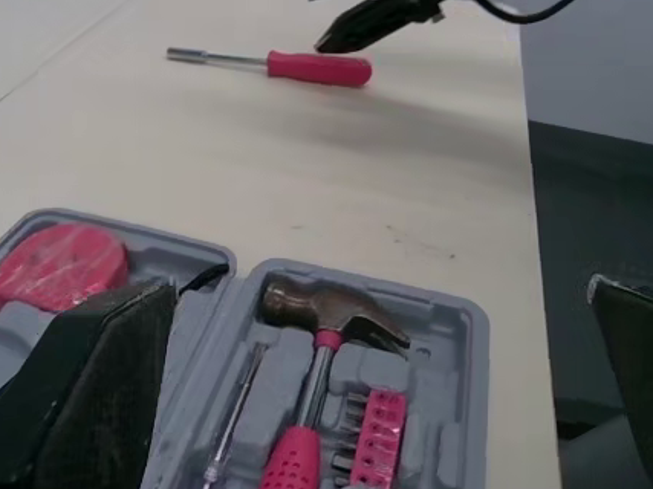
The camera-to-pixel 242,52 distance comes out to 52 cm.
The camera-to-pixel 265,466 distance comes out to 24 cm.
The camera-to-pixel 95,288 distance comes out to 28 cm.
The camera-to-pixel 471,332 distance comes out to 29 cm.
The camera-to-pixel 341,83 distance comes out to 49 cm.
